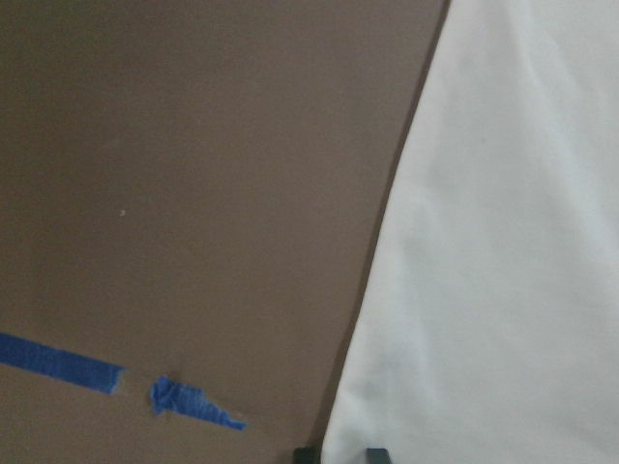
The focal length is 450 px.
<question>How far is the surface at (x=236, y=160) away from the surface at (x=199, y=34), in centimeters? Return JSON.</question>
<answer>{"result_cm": 4.6}</answer>
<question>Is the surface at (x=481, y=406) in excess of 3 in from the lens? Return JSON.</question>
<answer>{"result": true}</answer>
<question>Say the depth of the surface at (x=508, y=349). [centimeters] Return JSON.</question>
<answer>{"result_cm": 15.7}</answer>
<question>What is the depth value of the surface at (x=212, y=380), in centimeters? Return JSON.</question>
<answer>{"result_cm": 15.6}</answer>
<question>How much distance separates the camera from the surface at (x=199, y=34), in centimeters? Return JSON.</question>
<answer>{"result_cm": 15.8}</answer>
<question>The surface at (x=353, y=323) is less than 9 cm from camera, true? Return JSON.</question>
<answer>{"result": false}</answer>
